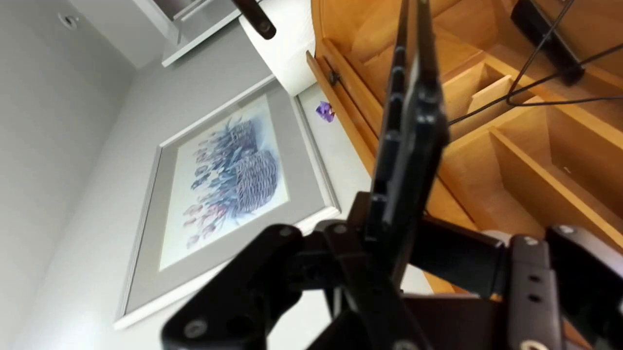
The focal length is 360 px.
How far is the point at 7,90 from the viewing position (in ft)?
5.23

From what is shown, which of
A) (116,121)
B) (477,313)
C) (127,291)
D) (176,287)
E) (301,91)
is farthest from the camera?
(116,121)

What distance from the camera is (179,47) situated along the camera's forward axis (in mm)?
1930

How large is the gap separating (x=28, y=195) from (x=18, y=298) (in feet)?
1.41

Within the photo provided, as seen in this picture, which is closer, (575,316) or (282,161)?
(575,316)

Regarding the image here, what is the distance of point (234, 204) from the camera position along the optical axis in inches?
40.39

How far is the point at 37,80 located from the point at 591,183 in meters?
2.19

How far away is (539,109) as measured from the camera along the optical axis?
1.676 ft

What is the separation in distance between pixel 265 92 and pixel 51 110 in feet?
3.87

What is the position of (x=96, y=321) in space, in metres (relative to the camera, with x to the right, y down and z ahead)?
(-0.630, 0.420, 1.035)

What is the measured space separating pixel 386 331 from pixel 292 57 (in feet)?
3.44

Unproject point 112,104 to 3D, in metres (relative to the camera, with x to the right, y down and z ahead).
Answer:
(-1.197, -0.425, 2.116)

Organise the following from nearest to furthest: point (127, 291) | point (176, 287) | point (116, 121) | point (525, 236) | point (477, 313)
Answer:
point (477, 313) < point (525, 236) < point (176, 287) < point (127, 291) < point (116, 121)

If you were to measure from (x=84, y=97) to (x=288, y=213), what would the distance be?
1.68 meters

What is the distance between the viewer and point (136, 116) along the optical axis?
1.98m

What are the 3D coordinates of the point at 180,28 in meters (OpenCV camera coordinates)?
(-0.796, -0.877, 2.121)

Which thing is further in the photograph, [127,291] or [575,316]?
[127,291]

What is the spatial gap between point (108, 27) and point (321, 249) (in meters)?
2.60

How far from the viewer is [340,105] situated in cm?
65.1

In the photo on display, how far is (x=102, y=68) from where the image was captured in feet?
7.09

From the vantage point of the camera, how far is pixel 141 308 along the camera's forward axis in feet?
3.03

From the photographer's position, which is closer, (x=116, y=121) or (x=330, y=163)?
(x=330, y=163)

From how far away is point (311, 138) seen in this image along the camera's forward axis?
1043mm
